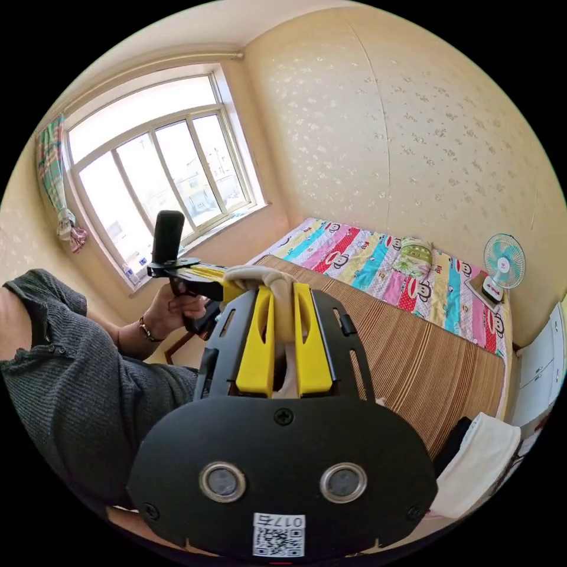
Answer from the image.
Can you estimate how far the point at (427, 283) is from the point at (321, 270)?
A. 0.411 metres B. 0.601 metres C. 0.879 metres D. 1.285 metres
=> C.
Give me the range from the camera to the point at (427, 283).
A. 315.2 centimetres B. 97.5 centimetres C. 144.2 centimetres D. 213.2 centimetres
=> B.
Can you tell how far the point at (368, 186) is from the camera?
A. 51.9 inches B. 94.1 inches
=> A.
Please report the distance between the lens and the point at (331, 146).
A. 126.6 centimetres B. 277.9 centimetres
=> A.
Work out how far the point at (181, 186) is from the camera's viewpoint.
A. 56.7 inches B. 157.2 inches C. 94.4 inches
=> A.
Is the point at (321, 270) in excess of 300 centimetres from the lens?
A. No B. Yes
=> A.
